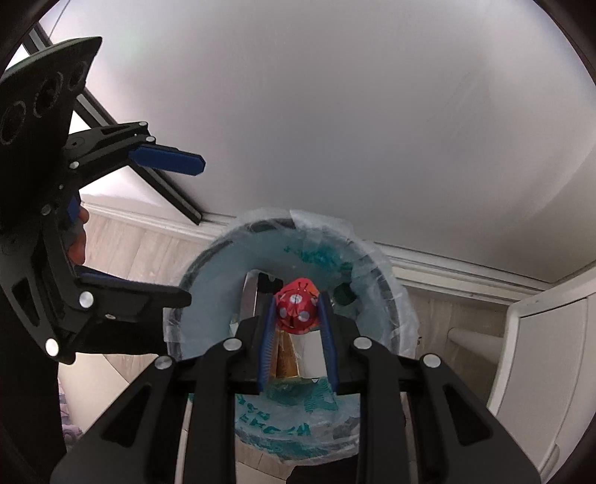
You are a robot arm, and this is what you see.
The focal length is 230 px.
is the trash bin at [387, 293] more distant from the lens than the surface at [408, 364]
Yep.
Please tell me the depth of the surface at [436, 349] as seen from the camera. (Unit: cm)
41.3
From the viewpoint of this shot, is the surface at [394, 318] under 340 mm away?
Yep.
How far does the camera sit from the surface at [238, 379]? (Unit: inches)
2.4
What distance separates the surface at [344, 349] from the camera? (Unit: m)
0.077
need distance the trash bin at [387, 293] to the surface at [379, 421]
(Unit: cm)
15.1
